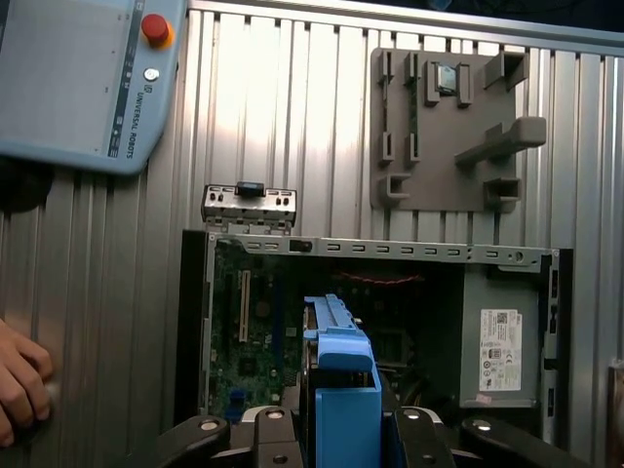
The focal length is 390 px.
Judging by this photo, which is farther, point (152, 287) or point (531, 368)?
point (152, 287)

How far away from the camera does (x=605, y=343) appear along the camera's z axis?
1.805 feet

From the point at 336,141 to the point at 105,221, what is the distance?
1.022 ft

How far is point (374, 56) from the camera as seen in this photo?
516 millimetres

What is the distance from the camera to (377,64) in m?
0.51

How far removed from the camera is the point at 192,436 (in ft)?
0.32

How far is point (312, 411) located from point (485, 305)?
297 millimetres

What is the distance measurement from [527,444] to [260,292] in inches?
15.60

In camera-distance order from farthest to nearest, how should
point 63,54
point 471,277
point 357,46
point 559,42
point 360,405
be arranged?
1. point 559,42
2. point 357,46
3. point 63,54
4. point 471,277
5. point 360,405

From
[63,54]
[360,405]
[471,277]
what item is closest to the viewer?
[360,405]

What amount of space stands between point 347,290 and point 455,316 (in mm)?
149

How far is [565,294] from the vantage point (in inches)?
14.28

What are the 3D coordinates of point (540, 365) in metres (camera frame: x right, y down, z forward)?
(0.220, 0.121, 0.368)

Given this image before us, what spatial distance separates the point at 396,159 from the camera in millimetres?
512

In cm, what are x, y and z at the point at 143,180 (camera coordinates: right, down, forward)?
(-21.3, -7.4, 48.6)

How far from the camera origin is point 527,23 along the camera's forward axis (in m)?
0.55

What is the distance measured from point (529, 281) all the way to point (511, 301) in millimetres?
27

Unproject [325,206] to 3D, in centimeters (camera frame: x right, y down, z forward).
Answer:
(1.7, -4.3, 50.9)

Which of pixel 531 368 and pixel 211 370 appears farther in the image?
pixel 211 370

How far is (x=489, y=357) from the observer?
365 mm

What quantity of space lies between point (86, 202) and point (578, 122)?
26.93 inches

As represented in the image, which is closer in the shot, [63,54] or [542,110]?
[63,54]

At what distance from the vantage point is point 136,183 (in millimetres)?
483
